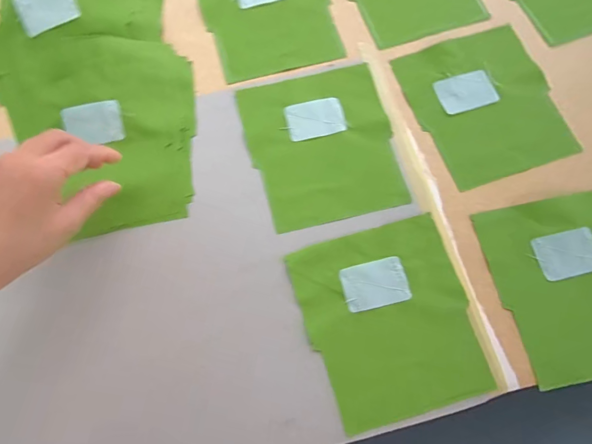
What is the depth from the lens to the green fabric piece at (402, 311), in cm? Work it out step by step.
Edge pixels: (357, 232), (418, 415)
True size parallel to the image plane ≈ 17.9 cm
Apparent size = √((418 - 357)² + (415 - 232)²) = 193 px
Focal length ≈ 350 px
Depth = focal length × true size / apparent size = 350 × 17.9 / 193 = 32.5 cm
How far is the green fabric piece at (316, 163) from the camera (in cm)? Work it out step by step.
Edge pixels: (308, 75), (343, 219)
True size parallel to the image plane ≈ 15.7 cm
Apparent size = √((343 - 308)² + (219 - 75)²) = 148 px
Depth = focal length × true size / apparent size = 350 × 15.7 / 148 = 37.1 cm
